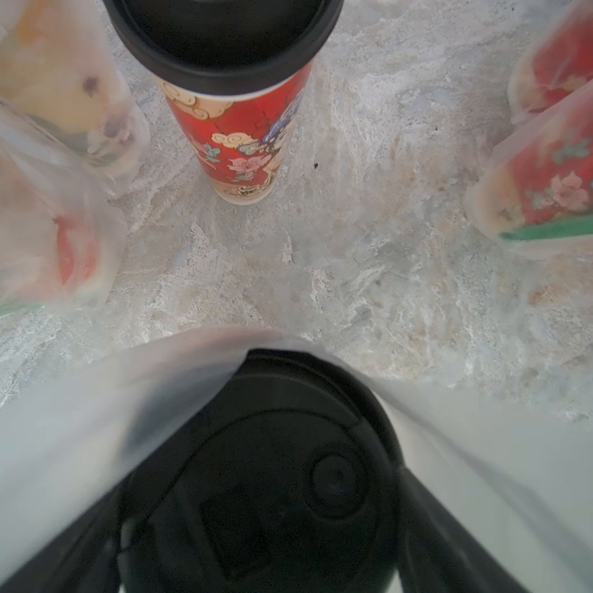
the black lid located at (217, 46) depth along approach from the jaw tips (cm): 7.1
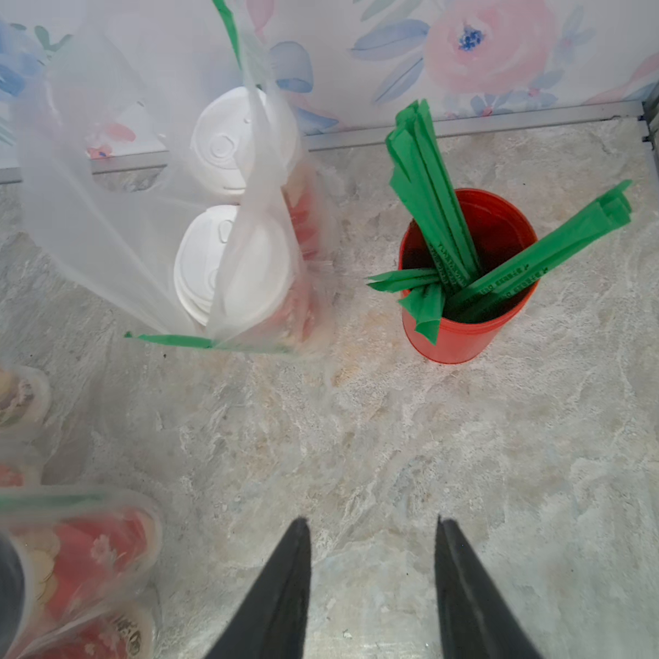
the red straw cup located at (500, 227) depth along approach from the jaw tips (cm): 25.6
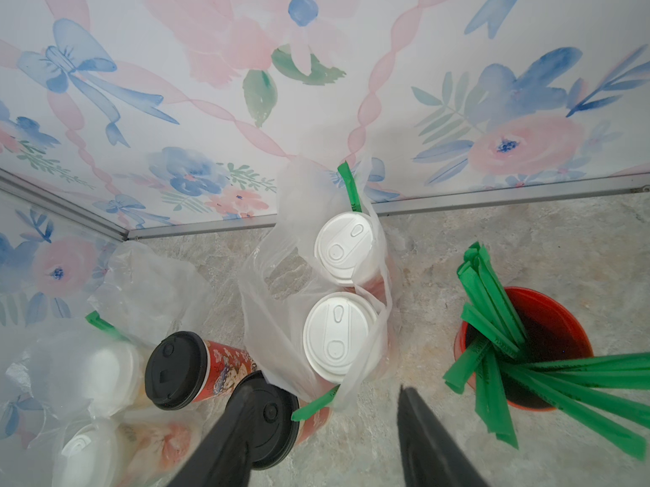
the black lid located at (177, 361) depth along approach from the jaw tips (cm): 19.1
